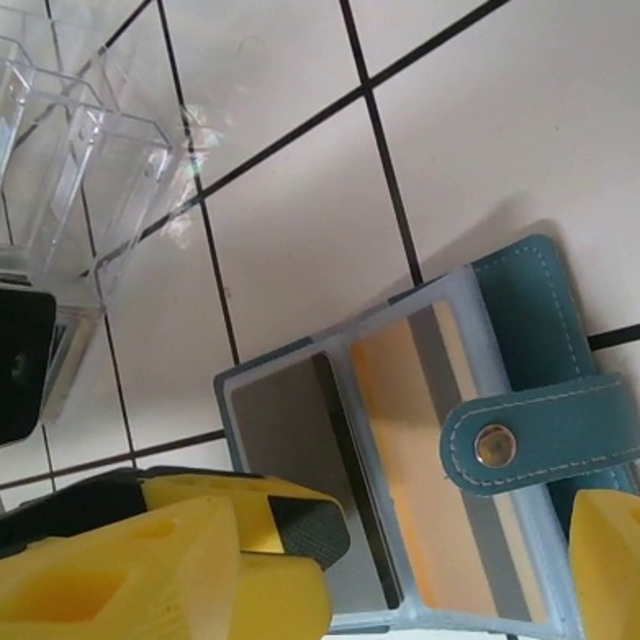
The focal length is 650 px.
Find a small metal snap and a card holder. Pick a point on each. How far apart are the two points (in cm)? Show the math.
Small metal snap: at (504, 444), depth ~ 14.6 cm
Card holder: at (377, 411), depth ~ 20.2 cm
Gap across the image ~ 3.0 cm
Depth gap = 20.2 - 14.6 = 5.6 cm
Straight-line distance = sqrt(gap across the image**2 + depth gap**2) = sqrt(3.0**2 + 5.6**2) = 6.4 cm
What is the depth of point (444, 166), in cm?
19.8
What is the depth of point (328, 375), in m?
0.216
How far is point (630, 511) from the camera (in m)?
0.081
